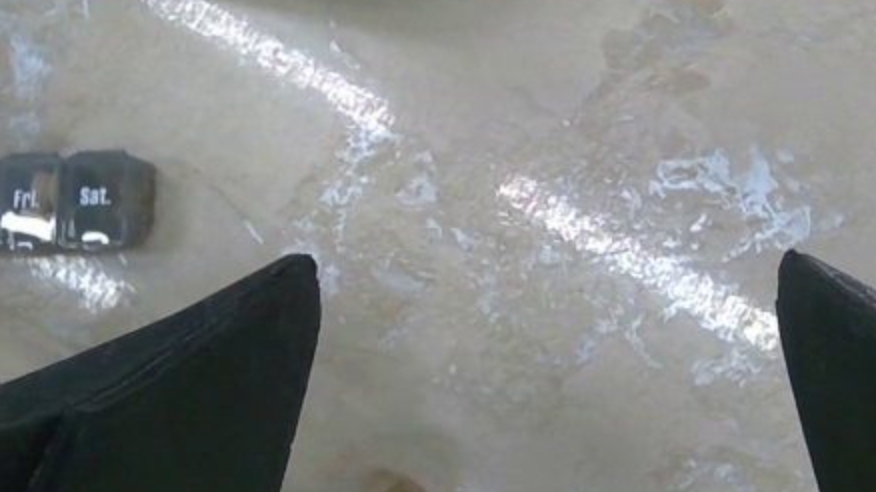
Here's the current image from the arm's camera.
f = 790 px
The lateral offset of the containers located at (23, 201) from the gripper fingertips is 21.6 centimeters left.
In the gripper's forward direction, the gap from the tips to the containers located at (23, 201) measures 11.3 centimeters.
